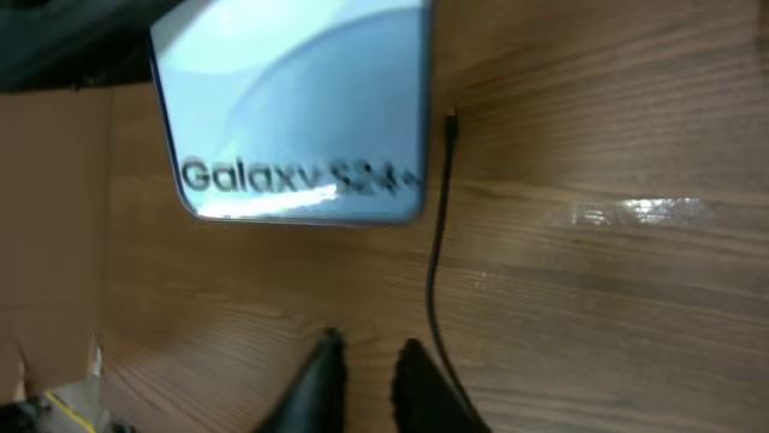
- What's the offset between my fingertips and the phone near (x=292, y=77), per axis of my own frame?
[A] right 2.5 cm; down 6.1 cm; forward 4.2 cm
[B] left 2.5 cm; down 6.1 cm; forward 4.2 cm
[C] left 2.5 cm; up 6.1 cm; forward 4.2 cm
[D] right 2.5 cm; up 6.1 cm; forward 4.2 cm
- C
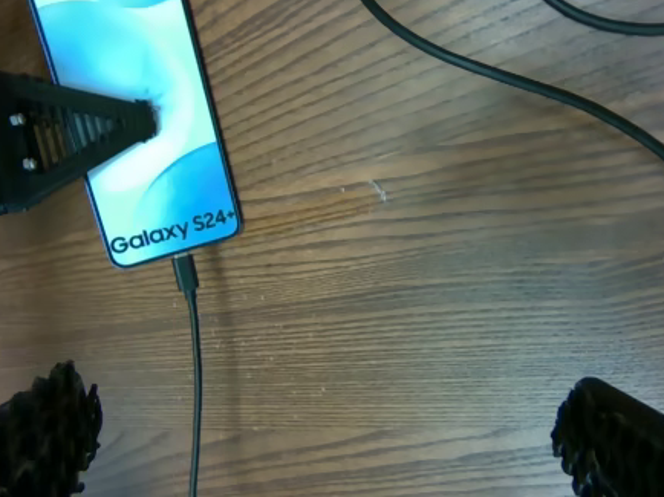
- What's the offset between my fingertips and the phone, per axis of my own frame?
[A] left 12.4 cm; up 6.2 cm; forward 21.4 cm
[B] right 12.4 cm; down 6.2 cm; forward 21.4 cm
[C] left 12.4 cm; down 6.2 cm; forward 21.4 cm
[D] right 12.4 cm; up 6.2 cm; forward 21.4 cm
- A
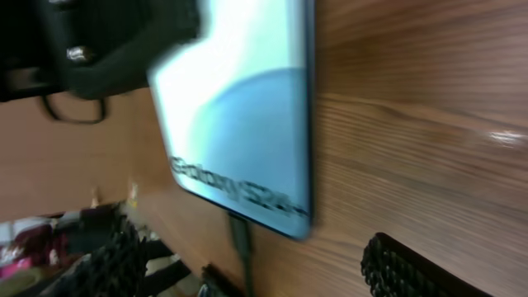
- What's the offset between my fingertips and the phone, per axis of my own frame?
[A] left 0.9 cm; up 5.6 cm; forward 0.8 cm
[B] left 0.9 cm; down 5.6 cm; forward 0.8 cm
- A
